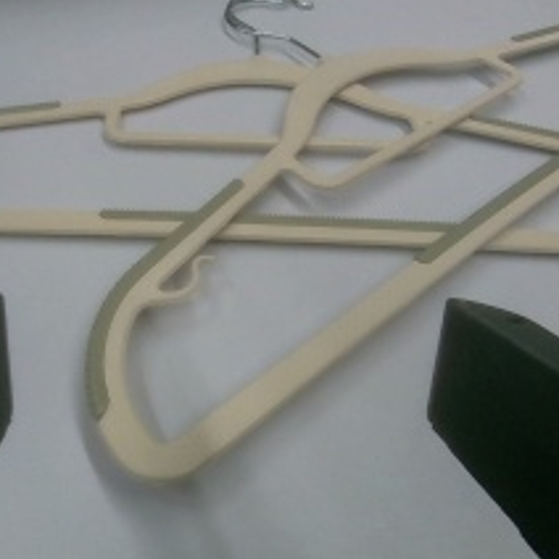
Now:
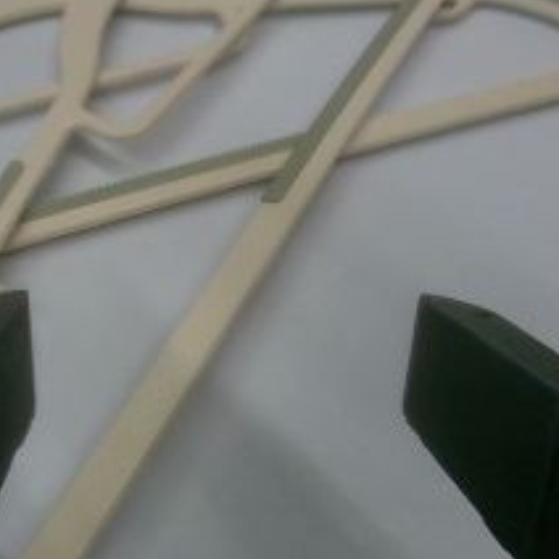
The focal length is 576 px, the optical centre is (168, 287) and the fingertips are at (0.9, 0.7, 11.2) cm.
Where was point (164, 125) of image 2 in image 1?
[351, 187]
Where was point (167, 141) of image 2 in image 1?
[350, 200]
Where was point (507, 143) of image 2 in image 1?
out of view
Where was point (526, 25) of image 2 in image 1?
out of view
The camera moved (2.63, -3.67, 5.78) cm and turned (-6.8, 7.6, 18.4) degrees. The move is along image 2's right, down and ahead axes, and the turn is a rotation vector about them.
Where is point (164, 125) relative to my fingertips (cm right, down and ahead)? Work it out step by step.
Match in image 1: (351, 187)
Lens distortion: small
Without the rotation = (351, 187) rotated by (6.8, -7.6, -18.4) degrees = (224, 78)
Parallax in x = 224 - 164 = 60 px
Pixels from centre = 224 - 168 = 56 px
Depth = (focal length * move right - pixels from centre * move ahead) / parallax = (576 * 2.63 - 56 * 5.78) / 60 = (1514.88 - 323.68) / 60 = 1191.2 / 60 = 19.9 cm
Right of the camera = (x - centre x) * depth / focal length = (164 - 168) * 19.9 / 576 = -0.1 cm
Down from the camera = (y - centre y) * depth / focal length = (125 - 287) * 19.9 / 576 = -5.6 cm
Offset = (right, down, depth) - fingertips = (-0.1, -5.6, 19.9) - (0.9, 0.7, 11.2) = (-1.0, -6.3, 8.7) cm
Would the fingertips close on that exact spot? no
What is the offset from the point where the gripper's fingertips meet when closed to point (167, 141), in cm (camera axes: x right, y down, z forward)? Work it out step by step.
Match in image 1: (350, 200)
Lens distortion: small
Without the rotation = (350, 200) rotated by (6.8, -7.6, -18.4) degrees = (227, 92)
Parallax in x = 227 - 167 = 60 px
Pixels from centre = 227 - 168 = 59 px
Depth = (focal length * move right - pixels from centre * move ahead) / parallax = (576 * 2.63 - 59 * 5.78) / 60 = (1514.88 - 341.02) / 60 = 1173.86 / 60 = 19.6 cm
Right of the camera = (x - centre x) * depth / focal length = (167 - 168) * 19.6 / 576 = 0.0 cm
Down from the camera = (y - centre y) * depth / focal length = (141 - 287) * 19.6 / 576 = -5.0 cm
Offset = (right, down, depth) - fingertips = (0.0, -5.0, 19.6) - (0.9, 0.7, 11.2) = (-0.9, -5.7, 8.4) cm
Would the fingertips close on that exact spot? no
